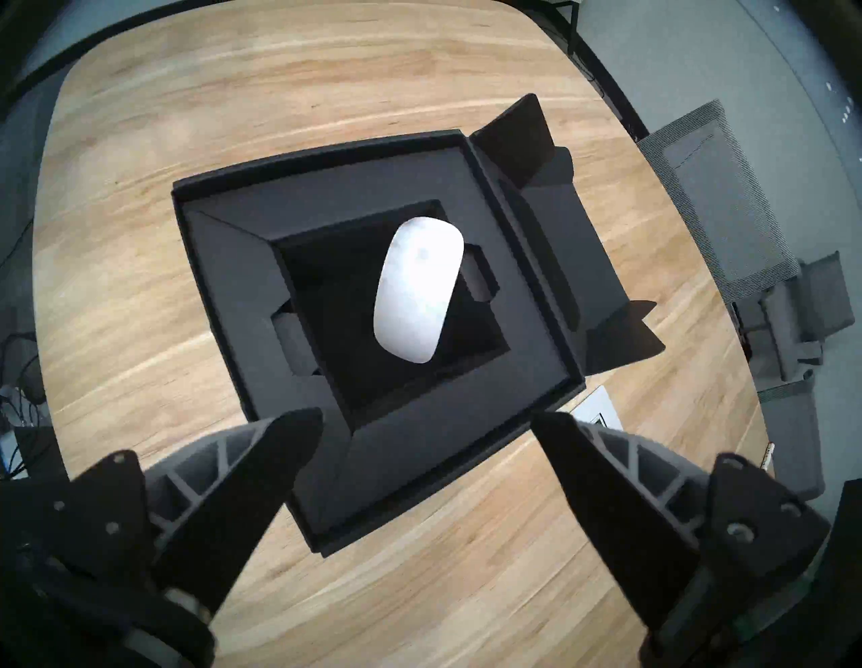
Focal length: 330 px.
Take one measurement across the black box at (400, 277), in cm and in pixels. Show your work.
Actual span ≈ 22.2 cm
Opposite edges: (331, 146), (493, 452)
Span in the image = sqrt((493 - 331)^2 + (452 - 146)^2) = 346 px
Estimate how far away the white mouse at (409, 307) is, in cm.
25.3
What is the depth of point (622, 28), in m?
1.686
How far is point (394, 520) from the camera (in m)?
0.313
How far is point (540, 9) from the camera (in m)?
2.044
